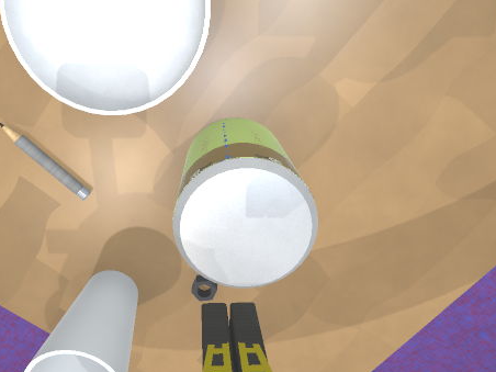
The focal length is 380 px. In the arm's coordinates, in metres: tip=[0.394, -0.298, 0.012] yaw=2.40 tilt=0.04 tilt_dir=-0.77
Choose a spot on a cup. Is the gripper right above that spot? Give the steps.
Cup: at (91, 336)
Going straight down, the gripper lands at: (223, 242)
Error right in the image: about -0.084 m
Error up in the image: about -0.083 m
Image right, in the arm's axes = (cos(yaw), sin(yaw)) = (cos(2.40), sin(2.40)) = (-0.737, 0.675)
Image up, in the arm's axes = (-sin(yaw), cos(yaw)) = (-0.675, -0.737)
Move = error right * image right + error up * image up = -0.084 * (-0.737, 0.675) + (-0.083) * (-0.675, -0.737) = (0.118, 0.004) m
Goal = tip + move = (0.394, -0.298) + (0.118, 0.004) = (0.512, -0.294) m
Distance to move = sqrt(0.118^2 + 0.004^2) = 0.118 m
Lined up (within 0.02 m)? 0.118 >= 0.02, so no
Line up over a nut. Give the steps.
Nut: at (203, 293)
Going straight down, the gripper lands at: (223, 242)
Error right in the image: about -0.014 m
Error up in the image: about -0.109 m
Image right, in the arm's axes = (cos(yaw), sin(yaw)) = (cos(2.40), sin(2.40)) = (-0.737, 0.675)
Image up, in the arm's axes = (-sin(yaw), cos(yaw)) = (-0.675, -0.737)
Move = error right * image right + error up * image up = -0.014 * (-0.737, 0.675) + (-0.109) * (-0.675, -0.737) = (0.084, 0.071) m
Goal = tip + move = (0.394, -0.298) + (0.084, 0.071) = (0.478, -0.227) m
Distance to move = sqrt(0.084^2 + 0.071^2) = 0.110 m
Lined up before moving (within 0.02 m)? 0.110 >= 0.02, so no
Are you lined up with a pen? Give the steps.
Pen: at (47, 162)
Going straight down, the gripper lands at: (223, 242)
Error right in the image: about -0.131 m
Error up in the image: about 0.010 m
Image right, in the arm's axes = (cos(yaw), sin(yaw)) = (cos(2.40), sin(2.40)) = (-0.737, 0.675)
Image up, in the arm's axes = (-sin(yaw), cos(yaw)) = (-0.675, -0.737)
Move = error right * image right + error up * image up = -0.131 * (-0.737, 0.675) + 0.010 * (-0.675, -0.737) = (0.090, -0.096) m
Goal = tip + move = (0.394, -0.298) + (0.090, -0.096) = (0.484, -0.394) m
Distance to move = sqrt(0.090^2 + (-0.096)^2) = 0.132 m
Lined up (within 0.02 m)? 0.132 >= 0.02, so no
